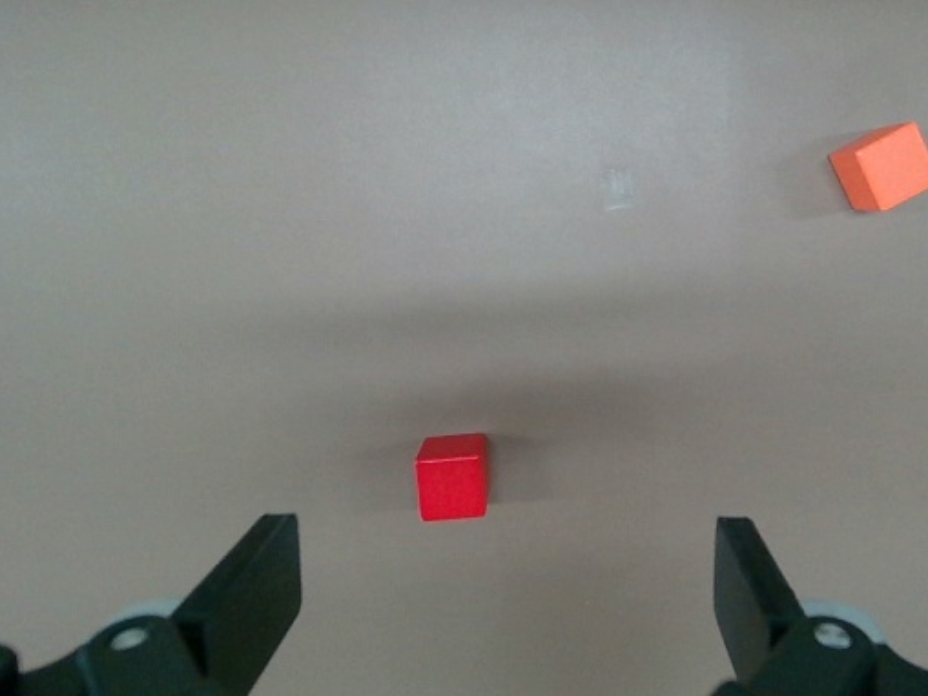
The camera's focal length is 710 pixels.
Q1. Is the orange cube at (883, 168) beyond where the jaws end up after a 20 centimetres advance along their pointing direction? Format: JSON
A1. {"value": true}

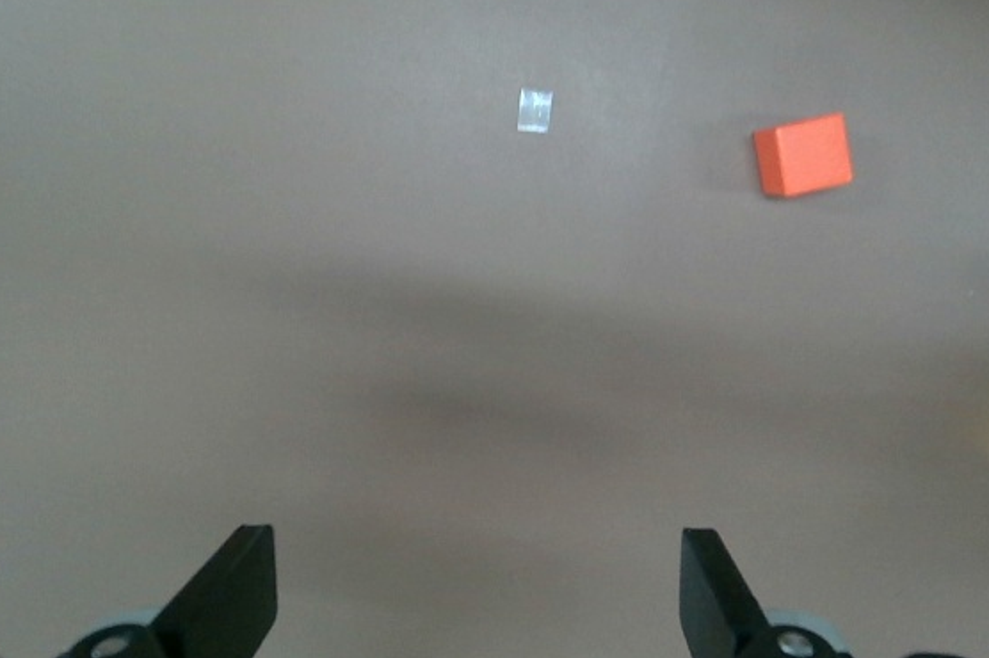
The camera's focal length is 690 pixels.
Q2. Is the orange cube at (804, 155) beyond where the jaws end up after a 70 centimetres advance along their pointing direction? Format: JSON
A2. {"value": false}

